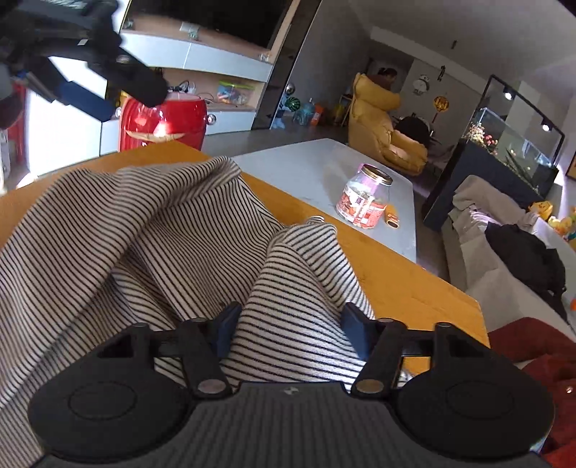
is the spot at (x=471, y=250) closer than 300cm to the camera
yes

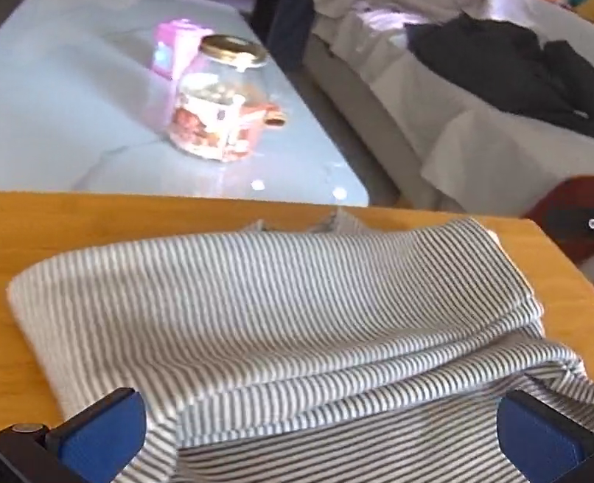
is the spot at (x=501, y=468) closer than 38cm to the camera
yes

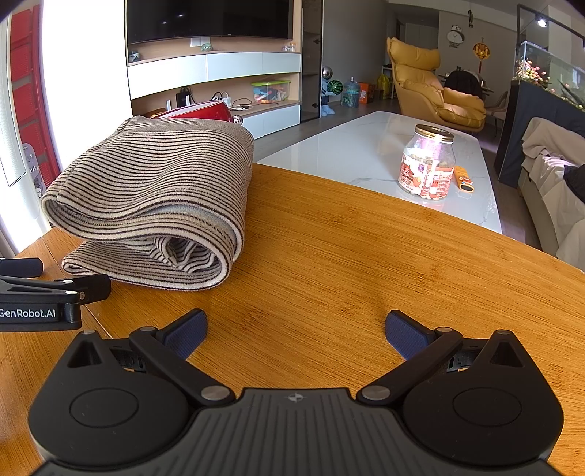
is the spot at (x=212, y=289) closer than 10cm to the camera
no

